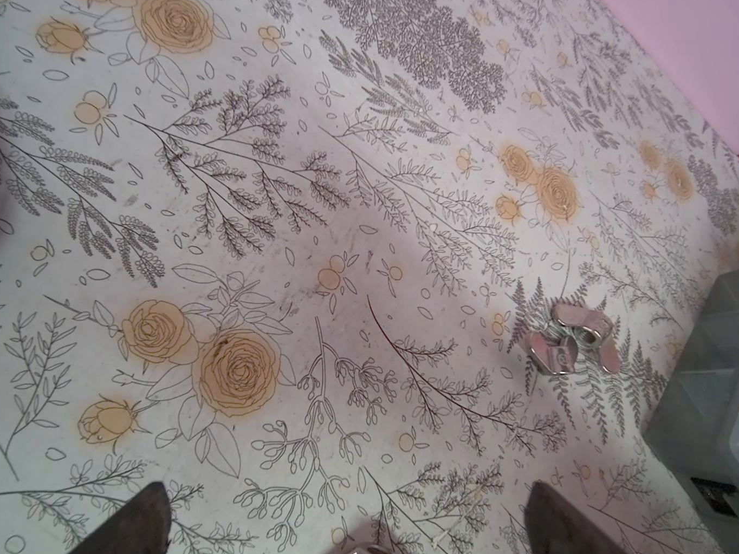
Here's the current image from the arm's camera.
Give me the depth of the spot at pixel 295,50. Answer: About 23.0 centimeters.
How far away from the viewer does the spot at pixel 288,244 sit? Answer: It's 19.8 centimeters away.
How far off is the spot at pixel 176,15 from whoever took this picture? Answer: It's roughly 20.4 centimeters from the lens.
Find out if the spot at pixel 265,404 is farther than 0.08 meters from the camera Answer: yes
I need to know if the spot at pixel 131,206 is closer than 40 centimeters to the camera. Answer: yes
